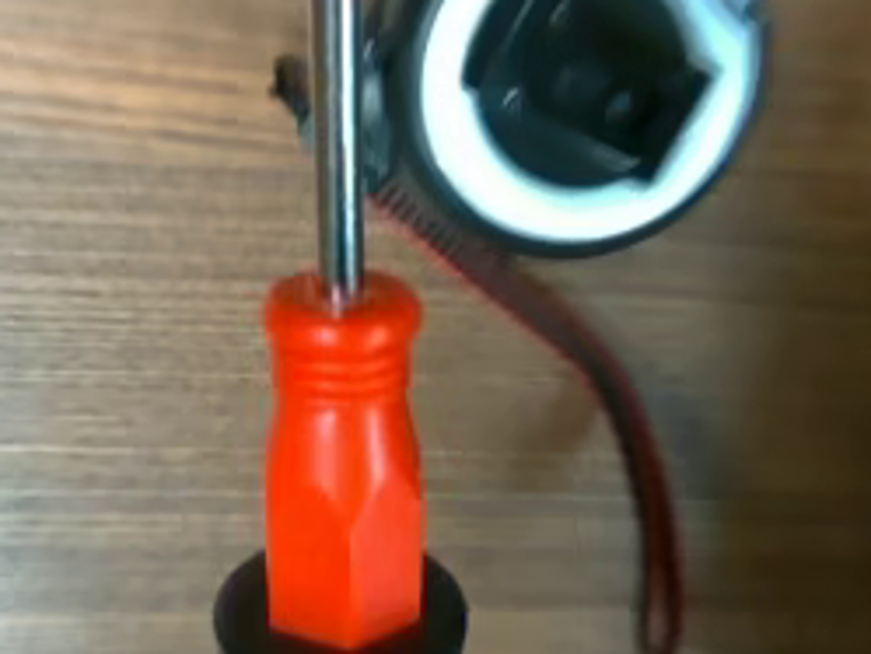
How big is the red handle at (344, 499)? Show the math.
Physical size ≈ 2.3 cm
Opposite edges: (344, 309), (344, 648)
Apparent size = 648 - 309 = 339 px
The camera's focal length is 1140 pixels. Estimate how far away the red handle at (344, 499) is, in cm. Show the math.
Distance = focal length * physical size / apparent size = 1140 * 2.3 / 339 = 7.7 cm
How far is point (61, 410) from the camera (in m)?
0.194
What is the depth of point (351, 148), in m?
0.076
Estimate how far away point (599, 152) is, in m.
0.153
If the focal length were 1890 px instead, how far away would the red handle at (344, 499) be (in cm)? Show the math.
Distance = focal length * physical size / apparent size = 1890 * 2.3 / 339 = 12.8 cm
